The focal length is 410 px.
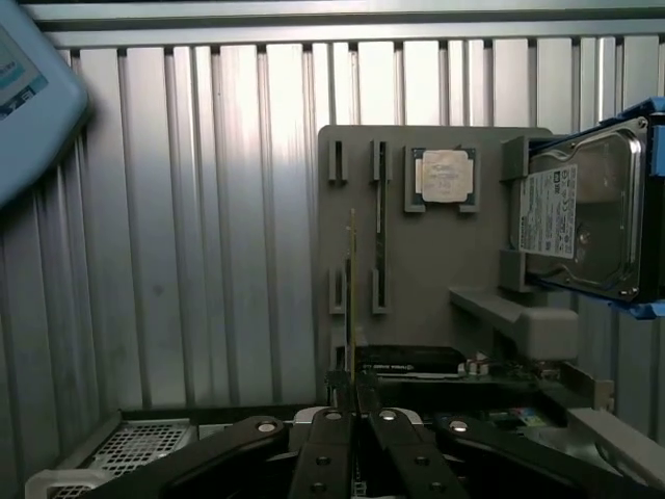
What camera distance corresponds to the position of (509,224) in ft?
1.174

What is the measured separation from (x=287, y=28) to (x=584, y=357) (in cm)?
40.3

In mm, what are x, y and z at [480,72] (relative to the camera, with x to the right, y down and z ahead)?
(132, -161, 359)

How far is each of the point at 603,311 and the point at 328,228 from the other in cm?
26.9

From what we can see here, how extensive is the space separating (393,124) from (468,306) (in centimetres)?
16.8

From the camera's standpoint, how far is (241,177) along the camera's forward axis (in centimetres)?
35.9

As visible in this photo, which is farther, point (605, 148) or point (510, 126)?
point (510, 126)

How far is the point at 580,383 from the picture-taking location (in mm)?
265

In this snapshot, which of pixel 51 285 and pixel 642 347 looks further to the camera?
pixel 642 347

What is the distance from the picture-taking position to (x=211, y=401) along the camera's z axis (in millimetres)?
370

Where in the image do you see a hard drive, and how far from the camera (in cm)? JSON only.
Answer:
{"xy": [582, 214], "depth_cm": 25.6}

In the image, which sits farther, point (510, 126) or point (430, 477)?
point (510, 126)

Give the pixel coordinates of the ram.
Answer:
(350, 281)

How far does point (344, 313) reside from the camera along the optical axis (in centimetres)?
33.8

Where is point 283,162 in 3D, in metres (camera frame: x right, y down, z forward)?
(-0.042, -0.081, 0.359)

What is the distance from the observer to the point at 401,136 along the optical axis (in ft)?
1.154

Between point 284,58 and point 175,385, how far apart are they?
1.003 feet

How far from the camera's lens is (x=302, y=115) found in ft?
1.173

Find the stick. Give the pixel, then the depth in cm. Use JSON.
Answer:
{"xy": [380, 222], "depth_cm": 33.9}

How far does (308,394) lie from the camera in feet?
1.220
